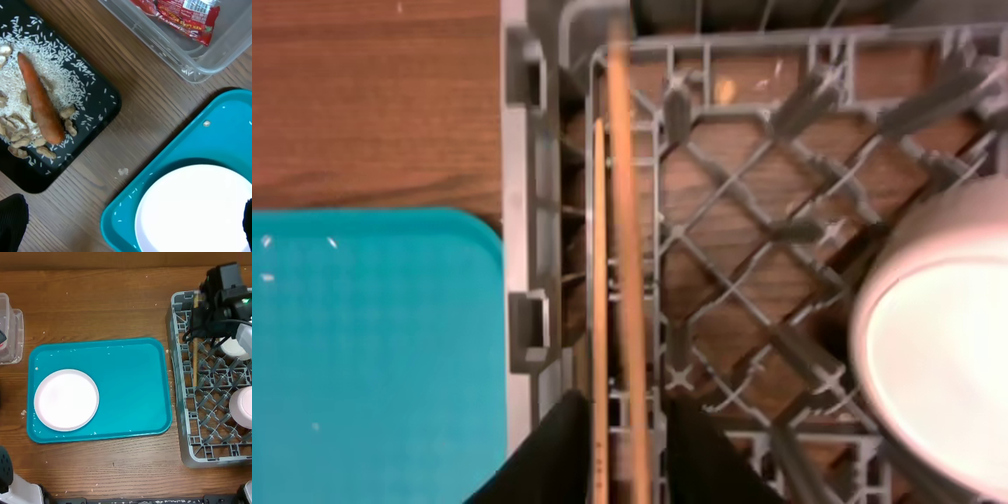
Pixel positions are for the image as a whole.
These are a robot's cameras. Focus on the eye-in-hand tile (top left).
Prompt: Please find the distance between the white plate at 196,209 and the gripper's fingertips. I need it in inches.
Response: Approximately 10.6 in.

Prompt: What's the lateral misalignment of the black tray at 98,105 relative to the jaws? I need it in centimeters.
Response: Should be 5.4 cm left.

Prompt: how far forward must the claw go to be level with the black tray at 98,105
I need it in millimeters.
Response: 228 mm ahead.

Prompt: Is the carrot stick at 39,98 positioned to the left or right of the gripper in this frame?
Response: Left, that's it.

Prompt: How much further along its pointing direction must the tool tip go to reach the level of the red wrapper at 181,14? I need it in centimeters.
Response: 23.5 cm or so.

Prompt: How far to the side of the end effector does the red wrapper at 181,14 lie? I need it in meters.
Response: Just about 0.054 m right.

